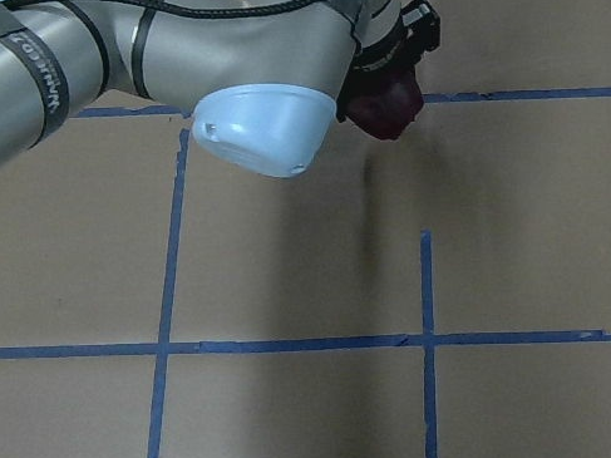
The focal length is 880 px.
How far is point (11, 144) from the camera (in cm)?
44.8
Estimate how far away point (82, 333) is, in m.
0.804
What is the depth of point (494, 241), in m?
0.823
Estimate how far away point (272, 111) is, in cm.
49.8
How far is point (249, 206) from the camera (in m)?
0.846
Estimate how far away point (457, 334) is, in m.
0.785
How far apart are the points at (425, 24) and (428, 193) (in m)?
0.183
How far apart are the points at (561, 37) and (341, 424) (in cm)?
43.5
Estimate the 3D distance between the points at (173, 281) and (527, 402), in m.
0.342
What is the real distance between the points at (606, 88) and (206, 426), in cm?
49.1
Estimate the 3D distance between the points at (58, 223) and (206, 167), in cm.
15.1
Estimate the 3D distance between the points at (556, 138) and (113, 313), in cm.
45.0
